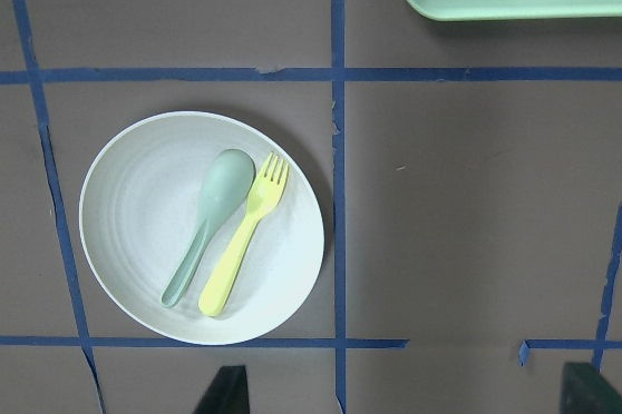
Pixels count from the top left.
Input: Tell me the distance between the camera and the plate. Tell me briefly.
Output: 44.1 cm from the camera.
Input: How wide should I open the fingers to get around the plate? Tell me briefly.
Output: That'd be about 19.7 cm.
